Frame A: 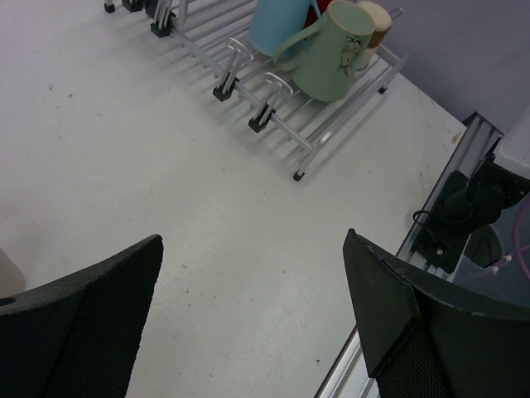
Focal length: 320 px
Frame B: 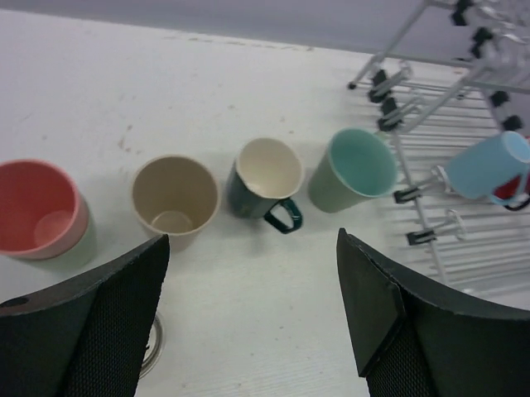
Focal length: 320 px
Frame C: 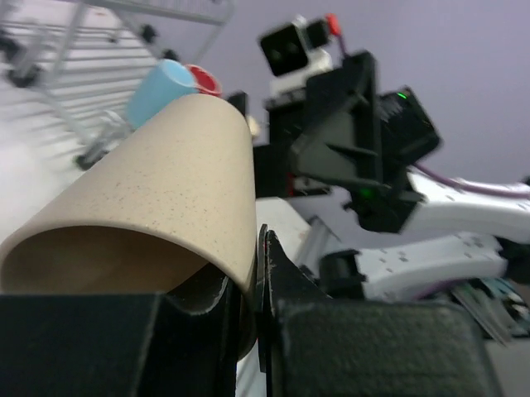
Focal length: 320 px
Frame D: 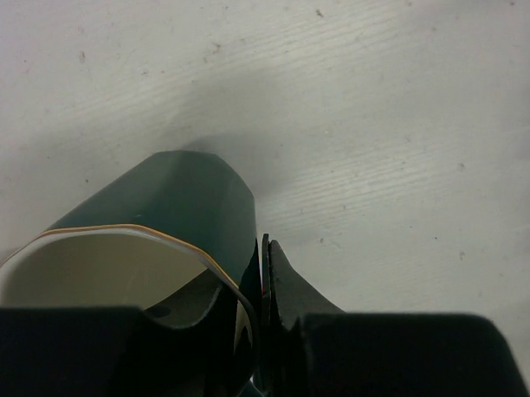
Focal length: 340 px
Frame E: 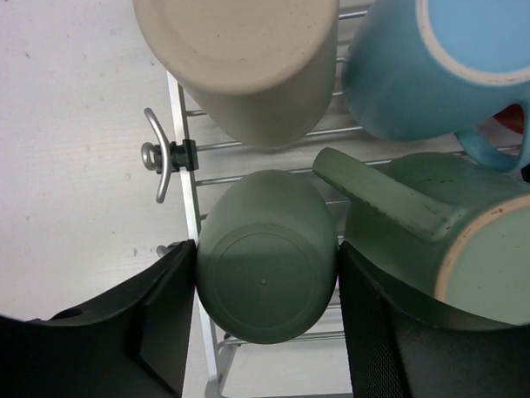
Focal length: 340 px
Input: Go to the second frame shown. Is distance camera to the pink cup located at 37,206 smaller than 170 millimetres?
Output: No.
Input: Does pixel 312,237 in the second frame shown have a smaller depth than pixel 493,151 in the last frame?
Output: No.
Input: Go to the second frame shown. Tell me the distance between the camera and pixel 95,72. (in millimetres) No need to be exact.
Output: 485
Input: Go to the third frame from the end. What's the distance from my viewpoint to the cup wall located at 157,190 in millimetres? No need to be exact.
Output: 98
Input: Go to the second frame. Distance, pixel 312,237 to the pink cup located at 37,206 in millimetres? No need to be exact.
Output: 346
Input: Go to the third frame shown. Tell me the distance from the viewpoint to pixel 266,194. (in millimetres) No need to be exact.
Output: 277
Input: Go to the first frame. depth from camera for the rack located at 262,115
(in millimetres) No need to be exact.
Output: 434
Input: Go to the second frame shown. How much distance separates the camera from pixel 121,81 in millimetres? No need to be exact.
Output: 493
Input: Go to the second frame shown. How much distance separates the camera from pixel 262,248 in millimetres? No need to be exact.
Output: 460
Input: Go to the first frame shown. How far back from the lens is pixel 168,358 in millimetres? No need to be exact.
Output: 344
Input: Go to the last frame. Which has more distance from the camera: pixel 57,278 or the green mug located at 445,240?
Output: pixel 57,278
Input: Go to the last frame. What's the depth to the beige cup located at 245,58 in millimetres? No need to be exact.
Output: 98
